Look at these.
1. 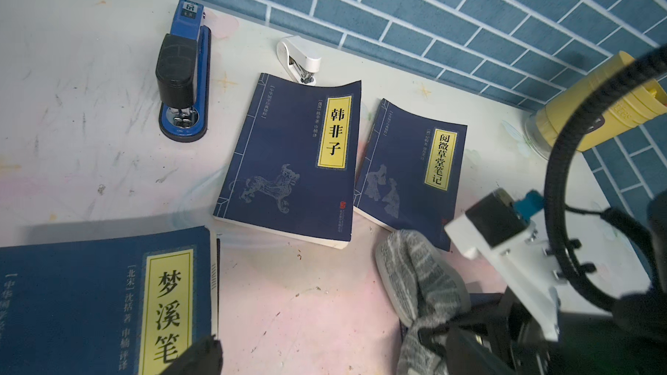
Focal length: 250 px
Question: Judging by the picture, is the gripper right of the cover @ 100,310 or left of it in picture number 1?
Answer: Right

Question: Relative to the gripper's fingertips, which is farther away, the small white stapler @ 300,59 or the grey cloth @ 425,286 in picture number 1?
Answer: The small white stapler

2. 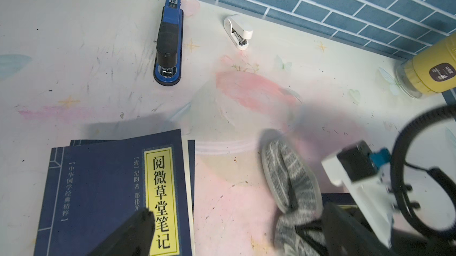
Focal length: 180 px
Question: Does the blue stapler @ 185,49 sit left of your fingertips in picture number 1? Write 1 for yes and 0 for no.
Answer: 1

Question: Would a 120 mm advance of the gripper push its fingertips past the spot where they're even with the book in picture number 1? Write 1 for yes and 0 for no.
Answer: 0

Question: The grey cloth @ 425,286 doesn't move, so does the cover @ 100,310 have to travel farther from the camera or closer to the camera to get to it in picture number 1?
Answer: Farther

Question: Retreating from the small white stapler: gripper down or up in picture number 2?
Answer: Down

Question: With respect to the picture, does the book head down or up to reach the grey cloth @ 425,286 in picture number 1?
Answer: Down

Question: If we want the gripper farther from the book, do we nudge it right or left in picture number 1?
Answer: Right

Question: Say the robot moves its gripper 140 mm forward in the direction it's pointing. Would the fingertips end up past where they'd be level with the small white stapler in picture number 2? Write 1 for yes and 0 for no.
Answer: 0

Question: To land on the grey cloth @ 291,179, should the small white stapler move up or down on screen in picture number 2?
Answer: Down

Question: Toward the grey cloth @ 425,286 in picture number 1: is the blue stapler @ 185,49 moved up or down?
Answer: Down

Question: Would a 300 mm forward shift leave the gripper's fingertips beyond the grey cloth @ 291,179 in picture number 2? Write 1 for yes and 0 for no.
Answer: 1

